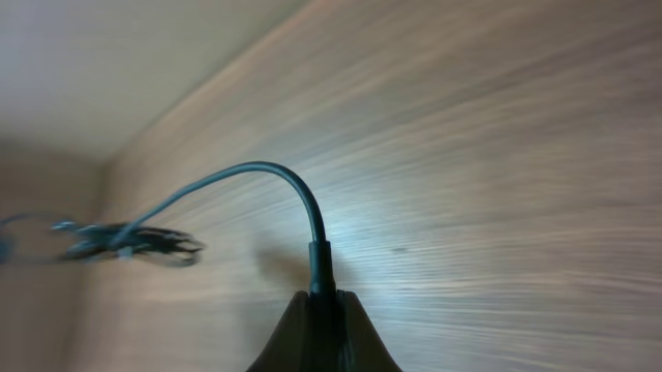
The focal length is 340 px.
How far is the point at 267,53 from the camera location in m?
0.496

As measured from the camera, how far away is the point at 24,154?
82.4 centimetres

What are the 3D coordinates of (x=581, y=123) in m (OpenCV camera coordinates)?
(0.167, -0.041, 0.218)

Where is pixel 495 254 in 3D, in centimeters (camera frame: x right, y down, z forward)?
(11.8, 4.9, 23.4)

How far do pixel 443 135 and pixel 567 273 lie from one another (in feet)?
0.435

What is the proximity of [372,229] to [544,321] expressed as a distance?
144 mm

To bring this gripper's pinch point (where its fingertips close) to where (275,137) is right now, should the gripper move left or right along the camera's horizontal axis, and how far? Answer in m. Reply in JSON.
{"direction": "left", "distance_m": 0.067}

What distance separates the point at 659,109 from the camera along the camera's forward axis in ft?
0.639

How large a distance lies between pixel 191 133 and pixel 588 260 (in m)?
0.589

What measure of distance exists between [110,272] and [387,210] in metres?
0.694

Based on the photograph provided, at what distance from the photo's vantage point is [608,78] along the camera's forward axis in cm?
21.4

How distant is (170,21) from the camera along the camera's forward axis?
1.628 feet

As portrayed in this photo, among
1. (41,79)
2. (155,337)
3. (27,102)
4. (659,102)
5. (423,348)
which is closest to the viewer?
(659,102)

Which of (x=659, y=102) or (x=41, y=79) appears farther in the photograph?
(x=41, y=79)

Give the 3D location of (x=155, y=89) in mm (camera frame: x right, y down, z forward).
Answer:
(-334, -187, 649)

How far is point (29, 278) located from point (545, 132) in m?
1.043

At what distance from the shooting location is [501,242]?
23.4 cm

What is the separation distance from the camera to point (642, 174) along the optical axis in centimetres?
19.3

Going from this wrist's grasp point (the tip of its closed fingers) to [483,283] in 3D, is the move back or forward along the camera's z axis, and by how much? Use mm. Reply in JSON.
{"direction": "forward", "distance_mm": 141}

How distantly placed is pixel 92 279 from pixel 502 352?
889mm

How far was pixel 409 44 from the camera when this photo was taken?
32.6cm

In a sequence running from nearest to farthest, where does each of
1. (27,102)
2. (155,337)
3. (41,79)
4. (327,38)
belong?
(327,38), (155,337), (41,79), (27,102)

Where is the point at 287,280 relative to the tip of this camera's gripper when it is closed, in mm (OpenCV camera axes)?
(-44, 68, 268)

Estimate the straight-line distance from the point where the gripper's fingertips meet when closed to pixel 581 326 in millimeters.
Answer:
187

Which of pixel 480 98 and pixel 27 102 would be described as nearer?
pixel 480 98

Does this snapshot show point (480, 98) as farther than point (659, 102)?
Yes

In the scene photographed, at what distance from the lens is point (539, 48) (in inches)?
9.67
